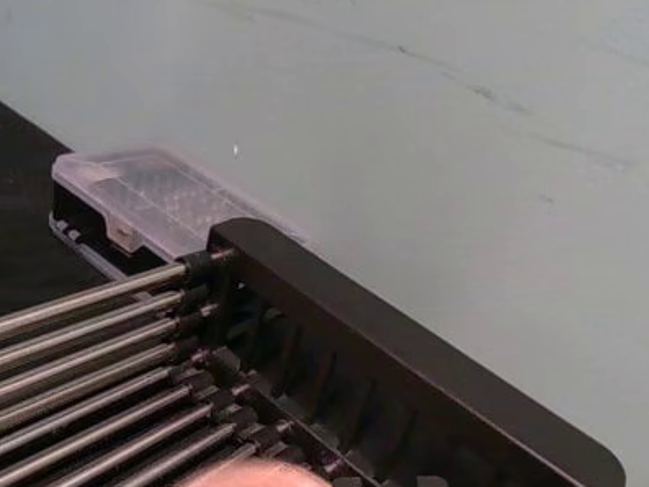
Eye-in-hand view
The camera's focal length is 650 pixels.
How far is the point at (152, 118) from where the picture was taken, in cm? 50.9 cm
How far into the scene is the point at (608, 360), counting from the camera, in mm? 315 mm
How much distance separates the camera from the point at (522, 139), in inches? 12.7 in
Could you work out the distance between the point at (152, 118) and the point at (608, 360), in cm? 37.0 cm
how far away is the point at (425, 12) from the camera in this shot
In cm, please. 34.6 cm
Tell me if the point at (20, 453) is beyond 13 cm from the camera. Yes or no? yes
